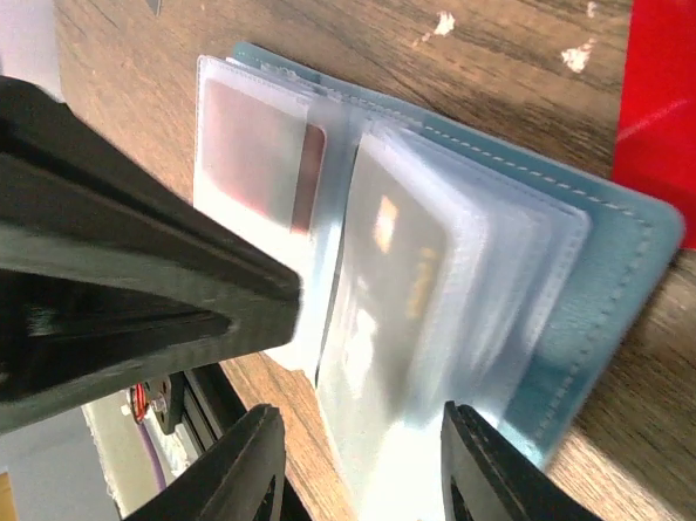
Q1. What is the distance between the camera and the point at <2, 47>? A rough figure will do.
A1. 47 centimeters.

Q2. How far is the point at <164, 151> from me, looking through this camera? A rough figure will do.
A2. 26 centimeters.

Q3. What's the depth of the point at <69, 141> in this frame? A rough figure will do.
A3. 10 centimeters.

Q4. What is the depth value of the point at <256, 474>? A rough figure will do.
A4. 8 centimeters.

